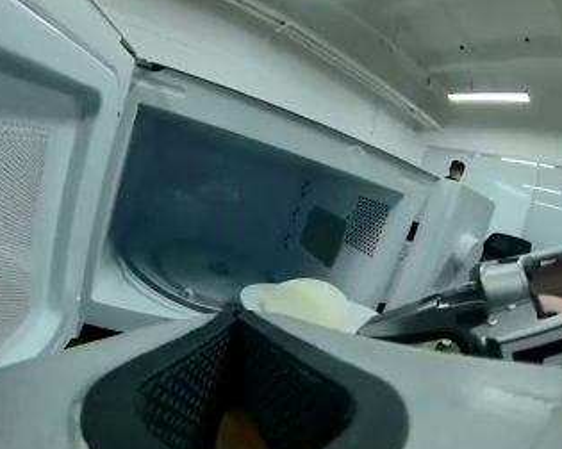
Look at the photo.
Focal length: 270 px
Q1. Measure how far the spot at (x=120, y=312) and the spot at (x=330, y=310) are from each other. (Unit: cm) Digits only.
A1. 19.4

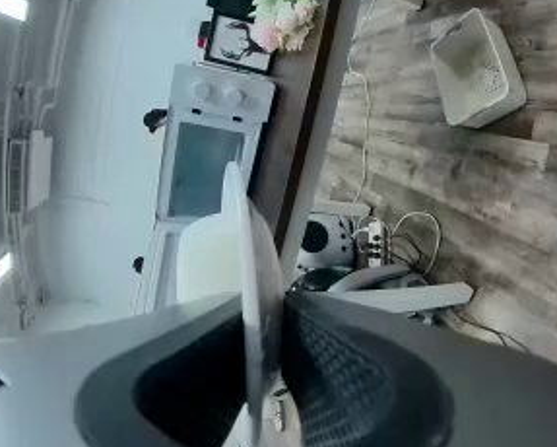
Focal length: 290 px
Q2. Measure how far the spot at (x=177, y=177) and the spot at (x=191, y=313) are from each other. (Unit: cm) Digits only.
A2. 73.8

